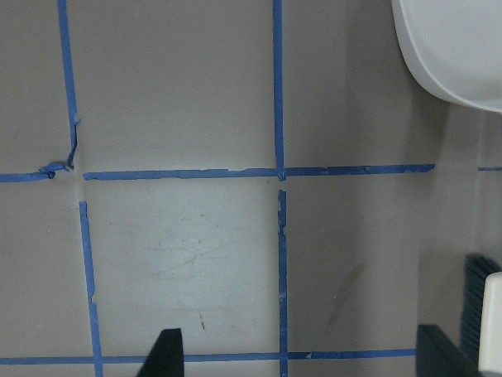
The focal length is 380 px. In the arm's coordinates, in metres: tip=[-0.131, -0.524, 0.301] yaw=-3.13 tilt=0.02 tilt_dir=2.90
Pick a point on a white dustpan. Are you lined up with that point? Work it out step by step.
White dustpan: at (466, 47)
Spot straight below the gripper: (275, 217)
Error right in the image ≈ 0.221 m
Error up in the image ≈ 0.193 m
Image right, in the arm's axes = (cos(yaw), sin(yaw)) = (cos(-3.13), sin(-3.13)) = (-1.000, -0.012)
Image up, in the arm's axes = (-sin(yaw), cos(yaw)) = (0.012, -1.000)
Move = error right · image right + error up · image up = 0.221 · (-1.000, -0.012) + 0.193 · (0.012, -1.000) = (-0.219, -0.196) m
New position = tip + move = (-0.131, -0.524) + (-0.219, -0.196) = (-0.350, -0.720) m
Length of the move = √((-0.219)² + (-0.196)²) = 0.294 m
Lined up (within 0.02 m)? 0.294 ≥ 0.02, so no
